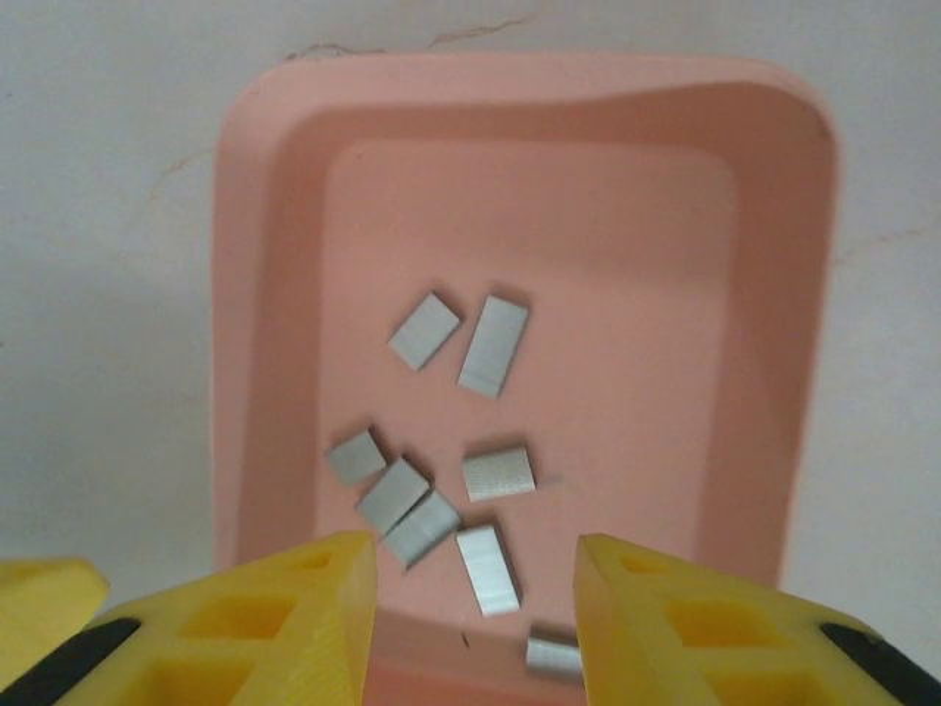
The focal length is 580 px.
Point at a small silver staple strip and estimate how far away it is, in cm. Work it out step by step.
Pixel: (488, 569)
Edge pixels: (474, 529), (503, 612)
Size in pixels = sqrt((503 - 474)^2 + (612 - 529)^2) = 88 px
Real size ≈ 2.7 cm
Distance = focal length * real size / size in pixels = 580 * 2.7 / 88 = 17.8 cm
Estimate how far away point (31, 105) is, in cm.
18.6
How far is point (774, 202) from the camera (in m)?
0.127
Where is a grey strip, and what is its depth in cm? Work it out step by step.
Pixel: (497, 331)
Edge pixels: (476, 392), (509, 302)
Size in pixels = sqrt((509 - 476)^2 + (392 - 302)^2) = 96 px
Real size ≈ 2.7 cm
Distance = focal length * real size / size in pixels = 580 * 2.7 / 96 = 16.3 cm
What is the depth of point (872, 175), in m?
0.142
